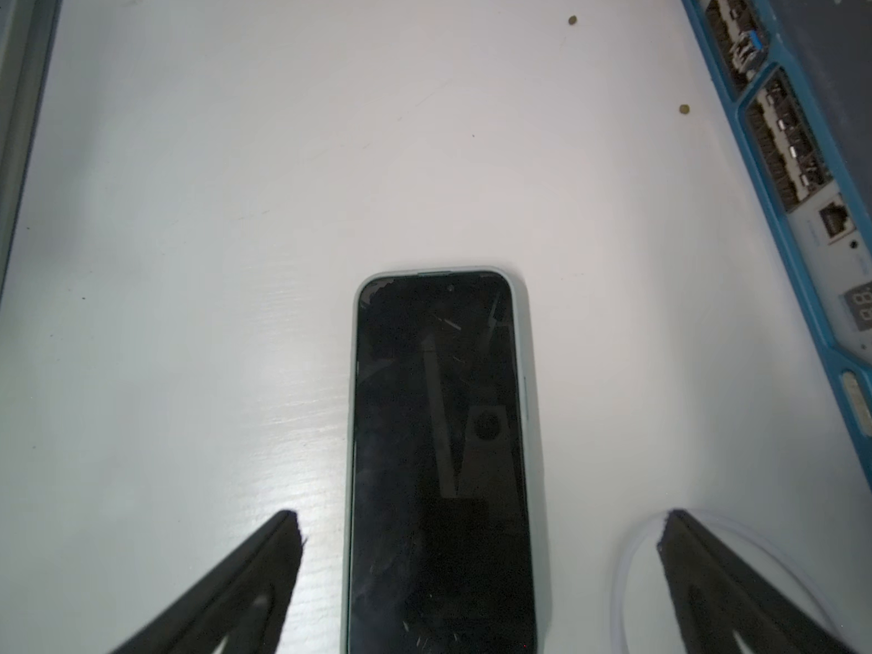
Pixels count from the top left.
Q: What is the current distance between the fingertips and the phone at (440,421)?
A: Approximately 6.4 cm.
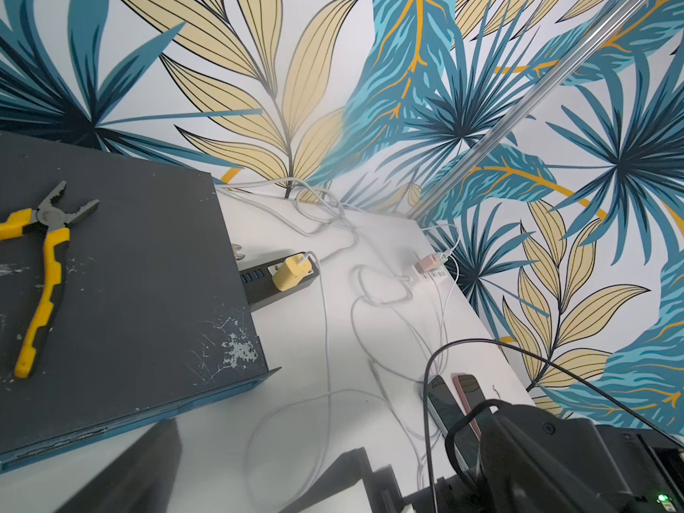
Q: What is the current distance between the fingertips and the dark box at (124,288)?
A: Approximately 29.5 cm.
